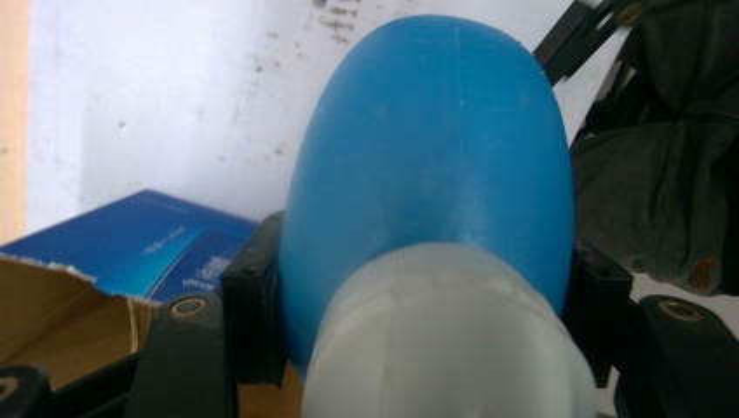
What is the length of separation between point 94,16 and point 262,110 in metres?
0.167

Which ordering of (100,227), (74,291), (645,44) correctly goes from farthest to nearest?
(645,44), (74,291), (100,227)

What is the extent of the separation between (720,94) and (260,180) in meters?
0.549

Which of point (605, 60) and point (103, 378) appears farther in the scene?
point (605, 60)

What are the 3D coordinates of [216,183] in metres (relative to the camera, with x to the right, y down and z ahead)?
(-0.155, -0.026, 0.382)

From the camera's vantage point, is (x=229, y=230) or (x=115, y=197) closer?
(x=229, y=230)

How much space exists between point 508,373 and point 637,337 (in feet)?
0.120

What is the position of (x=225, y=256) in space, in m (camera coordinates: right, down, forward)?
(-0.119, 0.039, 0.312)

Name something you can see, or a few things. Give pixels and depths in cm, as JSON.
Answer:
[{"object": "white cap", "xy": [445, 347], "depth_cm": 4.8}]

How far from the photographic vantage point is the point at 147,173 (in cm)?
38.3

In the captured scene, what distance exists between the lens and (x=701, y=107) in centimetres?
46.9

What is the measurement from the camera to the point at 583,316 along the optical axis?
0.075 meters

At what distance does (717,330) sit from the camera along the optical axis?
6.2 centimetres

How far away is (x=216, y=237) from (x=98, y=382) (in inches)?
11.41

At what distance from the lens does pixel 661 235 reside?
465 millimetres

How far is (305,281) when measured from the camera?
0.072 meters

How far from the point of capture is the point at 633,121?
0.540m

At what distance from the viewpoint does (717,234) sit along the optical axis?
0.443m
